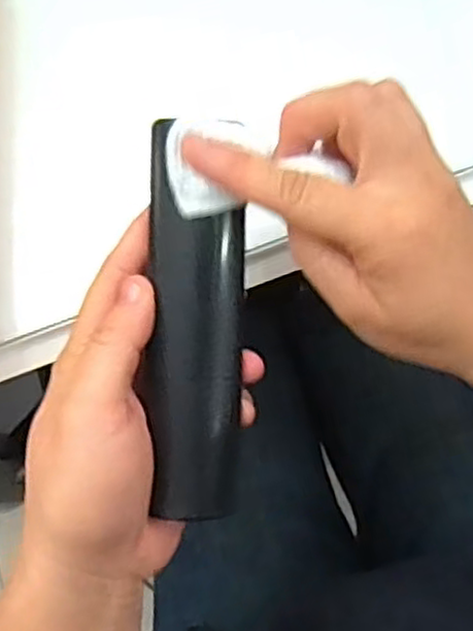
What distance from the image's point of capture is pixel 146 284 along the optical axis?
276mm

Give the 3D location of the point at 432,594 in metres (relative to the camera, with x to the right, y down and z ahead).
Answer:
(0.118, 0.166, 0.433)

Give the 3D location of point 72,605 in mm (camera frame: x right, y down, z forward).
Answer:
(-57, 102, 270)

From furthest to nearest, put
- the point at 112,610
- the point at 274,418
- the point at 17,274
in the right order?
the point at 274,418, the point at 17,274, the point at 112,610

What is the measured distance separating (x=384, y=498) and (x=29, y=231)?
333mm

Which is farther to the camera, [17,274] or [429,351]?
[17,274]

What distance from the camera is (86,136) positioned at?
39.6cm

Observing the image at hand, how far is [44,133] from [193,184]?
0.520 feet

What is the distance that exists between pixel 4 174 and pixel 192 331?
0.519 ft

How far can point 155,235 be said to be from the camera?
281 millimetres

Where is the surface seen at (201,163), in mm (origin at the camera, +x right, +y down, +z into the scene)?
(-13, -56, 261)

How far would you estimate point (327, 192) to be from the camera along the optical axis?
9.93 inches

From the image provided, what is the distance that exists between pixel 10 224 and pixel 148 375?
0.453ft

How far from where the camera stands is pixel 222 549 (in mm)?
511

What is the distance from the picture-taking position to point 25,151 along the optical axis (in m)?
0.383

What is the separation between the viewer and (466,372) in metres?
0.277

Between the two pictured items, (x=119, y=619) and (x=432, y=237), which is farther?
(x=119, y=619)

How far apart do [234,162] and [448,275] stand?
8.9cm

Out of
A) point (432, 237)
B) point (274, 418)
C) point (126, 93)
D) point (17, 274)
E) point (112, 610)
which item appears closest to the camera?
point (432, 237)

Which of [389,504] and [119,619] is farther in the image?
[389,504]

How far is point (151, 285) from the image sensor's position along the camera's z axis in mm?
277

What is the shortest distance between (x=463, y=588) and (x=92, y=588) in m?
0.261

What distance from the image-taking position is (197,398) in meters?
0.287
